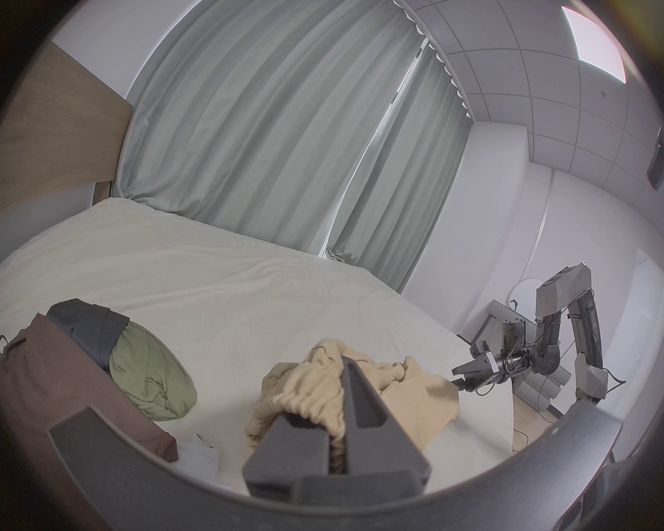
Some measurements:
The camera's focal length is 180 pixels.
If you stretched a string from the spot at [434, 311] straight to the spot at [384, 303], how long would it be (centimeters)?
136.3cm.

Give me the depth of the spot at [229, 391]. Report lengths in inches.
8.4in.

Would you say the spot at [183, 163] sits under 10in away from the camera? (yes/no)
No.

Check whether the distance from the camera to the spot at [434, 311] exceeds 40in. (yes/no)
Yes.

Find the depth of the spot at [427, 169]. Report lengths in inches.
61.8in.

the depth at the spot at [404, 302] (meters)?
1.189m.

